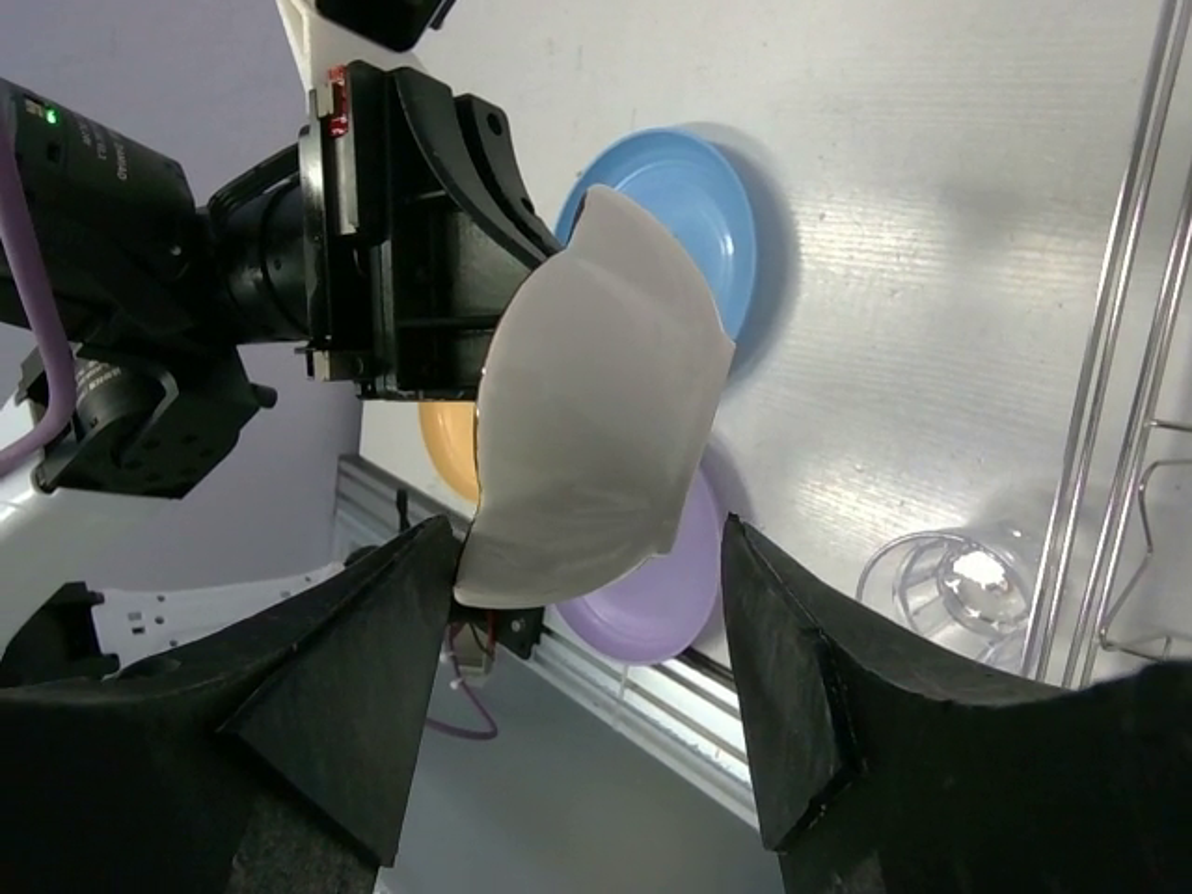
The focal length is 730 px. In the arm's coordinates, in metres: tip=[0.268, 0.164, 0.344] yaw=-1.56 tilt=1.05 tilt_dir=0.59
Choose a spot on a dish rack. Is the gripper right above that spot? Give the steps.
Dish rack: pixel (1086, 606)
Spot straight below the gripper: (584, 534)
Gap right in the picture ≈ 0.025 m
Gap up in the picture ≈ -0.079 m
Picture right, in the arm's axes = (cos(yaw), sin(yaw)) = (cos(-1.56), sin(-1.56)) = (0.011, -1.000)
Picture up, in the arm's axes = (-sin(yaw), cos(yaw)) = (1.000, 0.011)
Move = gap right × picture right + gap up × picture up = 0.025 × (0.011, -1.000) + (-0.079) × (1.000, 0.011) = (-0.079, -0.026) m
New position = tip + move = (0.268, 0.164) + (-0.079, -0.026) = (0.189, 0.138) m
Distance to move = √((-0.079)² + (-0.026)²) = 0.083 m
Lined up (within 0.02 m)? 0.083 ≥ 0.02, so no
